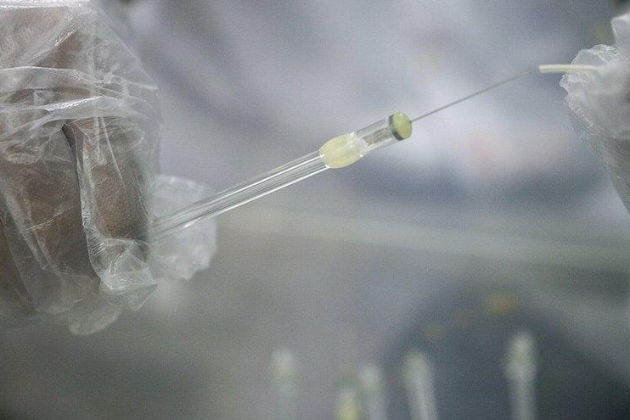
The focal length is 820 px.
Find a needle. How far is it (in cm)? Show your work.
Pixel: (475, 94)
Endpoints: (412, 120), (536, 69)
Size in pixels = √((536 - 412)² + (120 - 69)²) = 134 px
True size ≈ 4.2 cm
Depth = focal length · true size / size in pixels = 820 · 4.2 / 134 = 25.7 cm
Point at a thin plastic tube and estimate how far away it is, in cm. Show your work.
Pixel: (242, 193)
Endpoints: (154, 231), (322, 159)
Size in pixels = √((322 - 154)² + (231 - 159)²) = 183 px
True size ≈ 6.0 cm
Depth = focal length · true size / size in pixels = 820 · 6.0 / 183 = 26.9 cm
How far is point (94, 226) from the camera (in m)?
0.24
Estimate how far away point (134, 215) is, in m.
0.25
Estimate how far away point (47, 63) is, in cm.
25.0
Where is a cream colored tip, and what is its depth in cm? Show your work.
Pixel: (565, 68)
Endpoints: (538, 69), (595, 67)
Size in pixels = √((595 - 538)² + (69 - 67)²) = 57 px
True size ≈ 1.7 cm
Depth = focal length · true size / size in pixels = 820 · 1.7 / 57 = 24.5 cm
